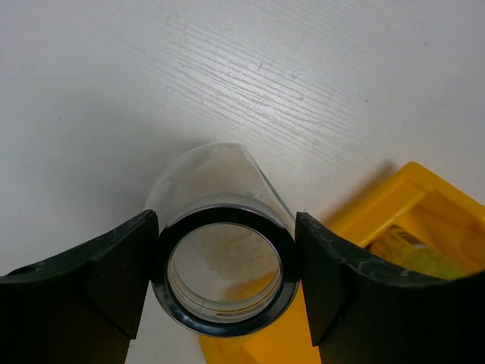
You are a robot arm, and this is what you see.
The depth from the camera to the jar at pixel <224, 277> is 14.7 centimeters.
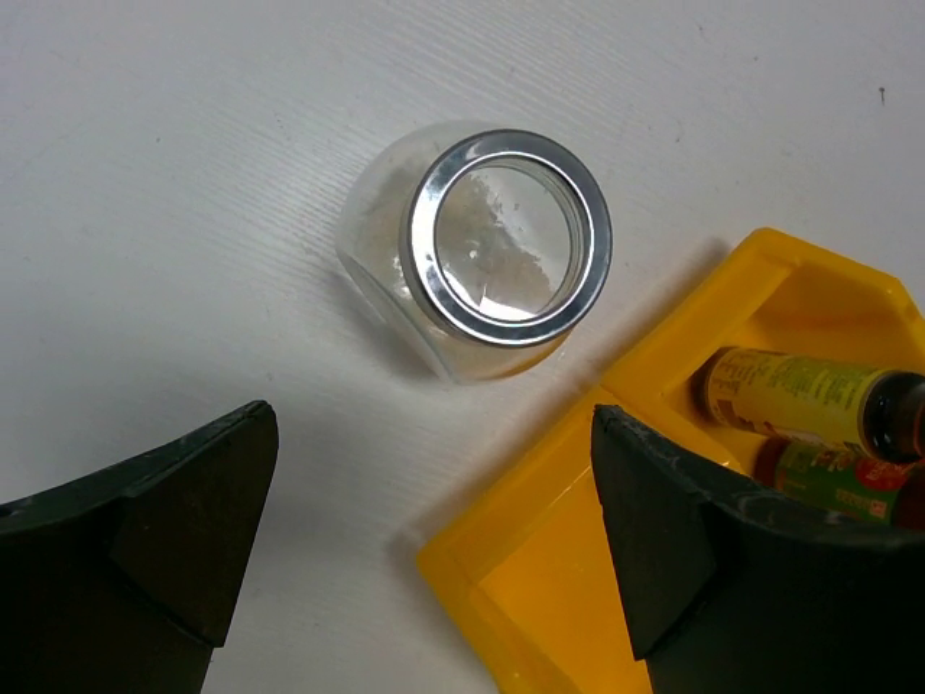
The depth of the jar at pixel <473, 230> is 20.3 centimeters.
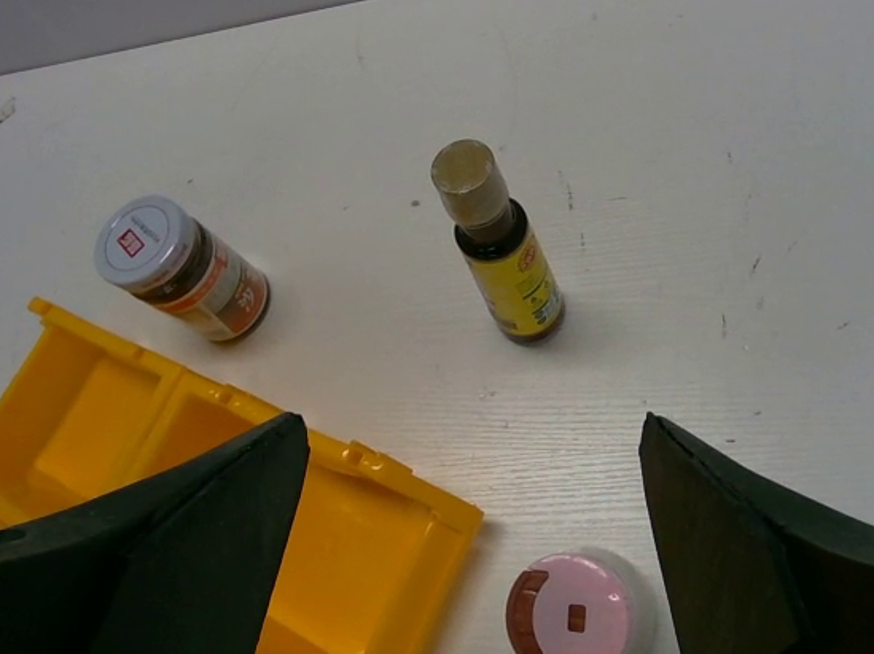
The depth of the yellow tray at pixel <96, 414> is 45.0 centimeters.
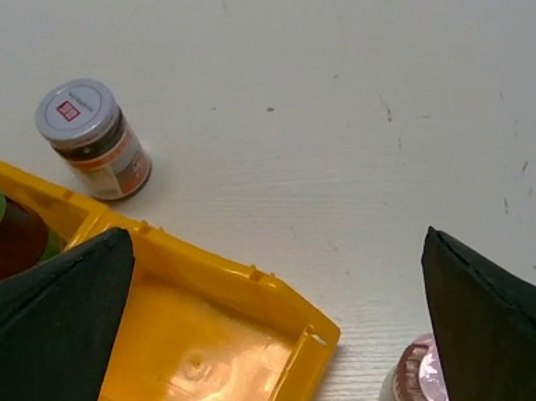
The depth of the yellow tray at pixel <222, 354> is 40.1 centimeters.
